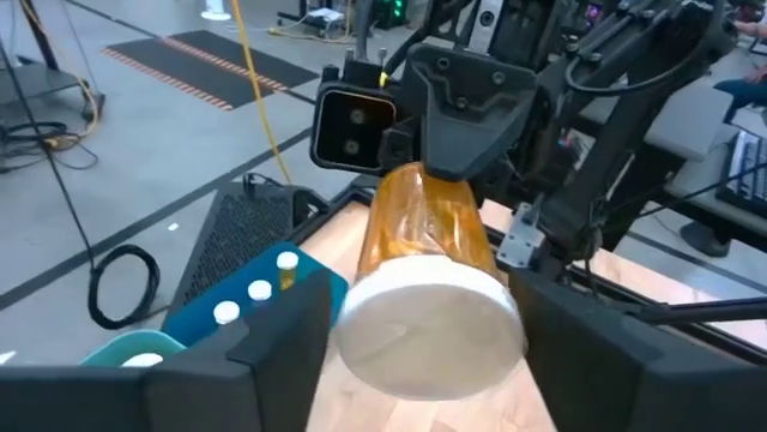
Before I do anything, I need to know how wide the white cap near (x=429, y=334) is.
Answer: 46 millimetres
What's the z-distance of the white cap near (x=429, y=334) from the camera?
Answer: 95 millimetres
distance camera the light teal bin
Answer: 389 millimetres
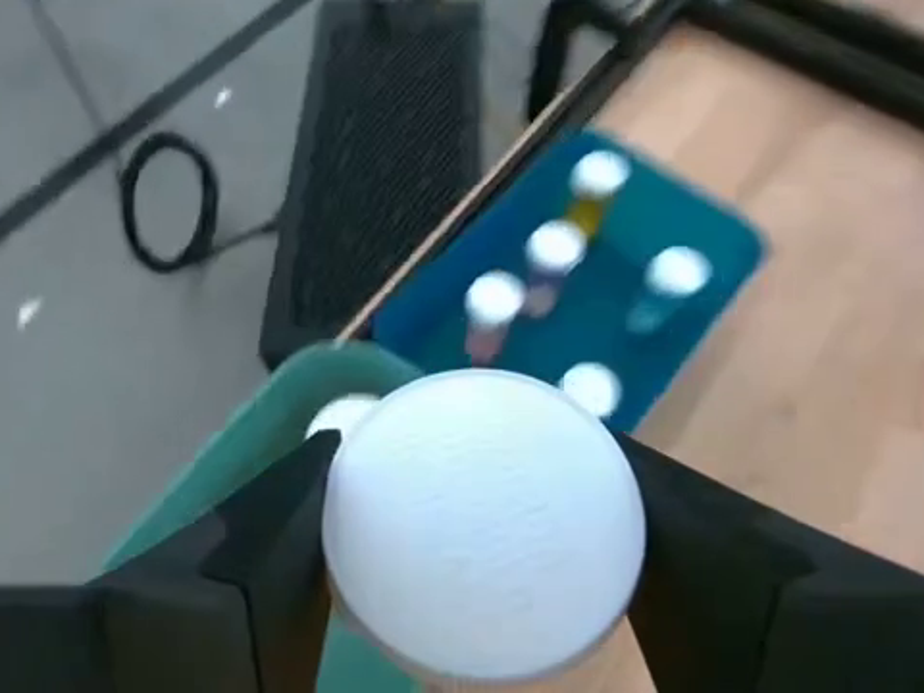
What's the z-distance of the white cap near (x=497, y=289) from the camera?
Answer: 308 millimetres
distance camera the bottle near (x=557, y=241)
Answer: 321 millimetres
